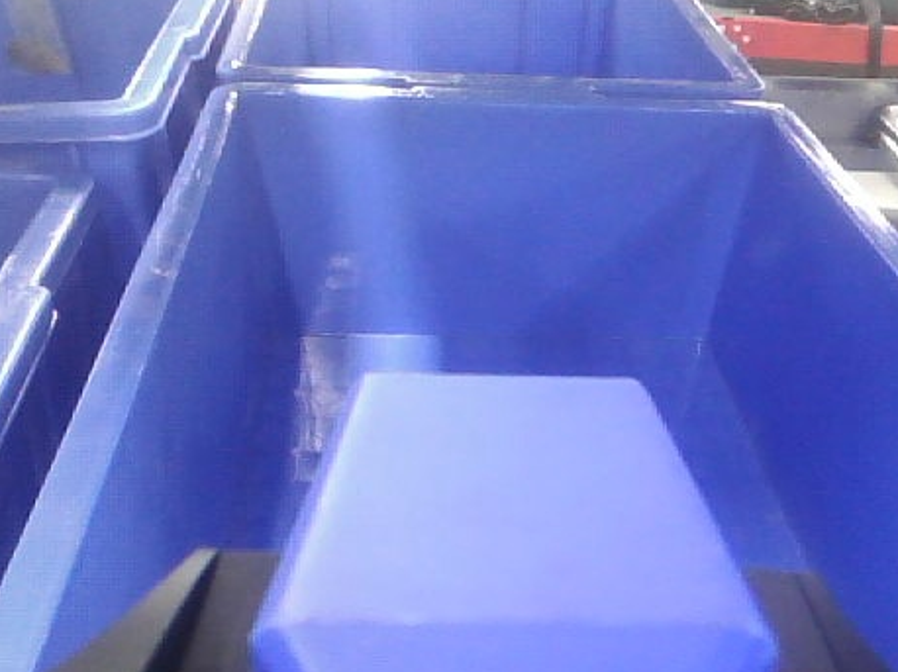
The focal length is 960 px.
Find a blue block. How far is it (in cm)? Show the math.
Position in the image: (508, 639)
Edges: (253, 654), (773, 654)
Size in the image = 773 - 253 = 520 px
Actual size ≈ 3.9 cm
Distance from the camera = focal length * actual size / size in the image = 960 * 3.9 / 520 = 7.2 cm
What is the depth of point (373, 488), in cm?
9.2
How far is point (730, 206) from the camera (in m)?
0.633
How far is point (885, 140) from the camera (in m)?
1.072
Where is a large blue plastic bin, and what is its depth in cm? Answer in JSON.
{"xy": [683, 247], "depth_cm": 65.2}
